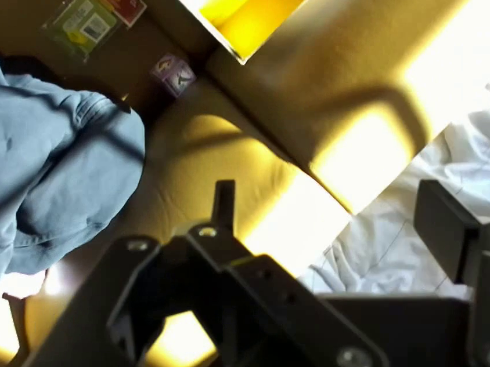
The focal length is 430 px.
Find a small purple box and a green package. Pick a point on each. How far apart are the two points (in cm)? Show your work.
Small purple box: pixel (172, 73), depth ≈ 89.9 cm
Green package: pixel (84, 25), depth ≈ 81.5 cm
Gap in the image plane ≈ 17.1 cm
Depth gap = 89.9 − 81.5 = 8.4 cm
Total distance = √(gap in the image plane² + depth gap²) = √(17.1² + 8.4²) = 19.1 cm
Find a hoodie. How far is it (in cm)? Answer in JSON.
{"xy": [6, 167], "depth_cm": 68.5}
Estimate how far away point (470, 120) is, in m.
0.885
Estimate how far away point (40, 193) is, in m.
0.691
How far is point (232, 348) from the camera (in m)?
0.102
